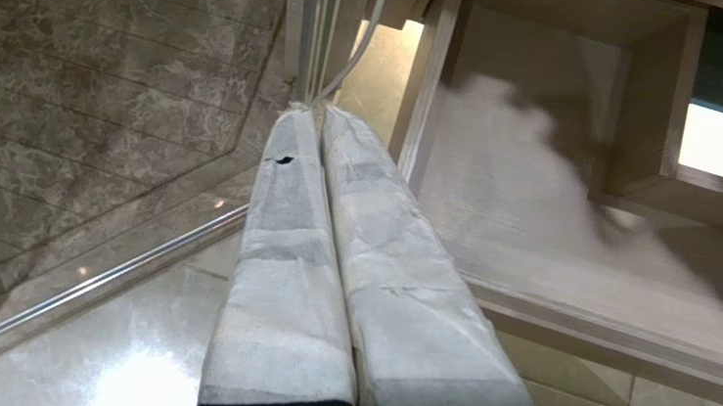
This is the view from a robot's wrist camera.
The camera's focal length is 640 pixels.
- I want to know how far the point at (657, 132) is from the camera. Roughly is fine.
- Around 72 cm
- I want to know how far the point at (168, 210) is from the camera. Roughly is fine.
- Around 92 cm
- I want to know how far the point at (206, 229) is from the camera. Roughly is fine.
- Around 92 cm
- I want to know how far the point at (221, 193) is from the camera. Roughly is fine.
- Around 94 cm
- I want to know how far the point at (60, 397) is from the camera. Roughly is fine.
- Around 87 cm
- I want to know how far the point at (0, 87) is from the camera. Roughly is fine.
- Around 91 cm
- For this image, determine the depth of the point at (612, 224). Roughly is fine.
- Around 80 cm
